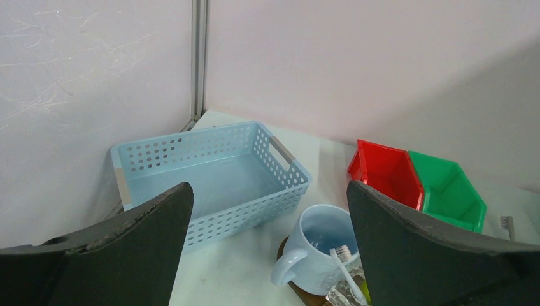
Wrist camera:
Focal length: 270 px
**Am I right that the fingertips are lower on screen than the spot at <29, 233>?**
no

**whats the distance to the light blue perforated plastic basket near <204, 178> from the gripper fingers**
43.3 centimeters

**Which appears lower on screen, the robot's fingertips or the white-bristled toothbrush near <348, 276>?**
the white-bristled toothbrush near <348, 276>

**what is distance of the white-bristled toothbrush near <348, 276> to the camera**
28.8 centimeters

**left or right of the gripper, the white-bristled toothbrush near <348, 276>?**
right

